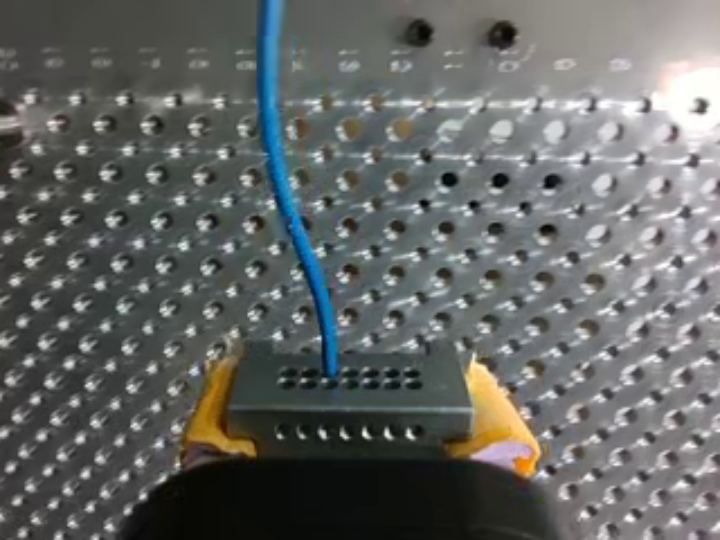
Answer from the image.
[INFO] estimated depth of pixel (x=203, y=374): 31 cm.
[INFO] pixel (x=529, y=282) range from camera: 28 cm.
[INFO] depth at pixel (x=73, y=266): 30 cm.
[INFO] distance from camera to pixel (x=516, y=106): 26 cm.
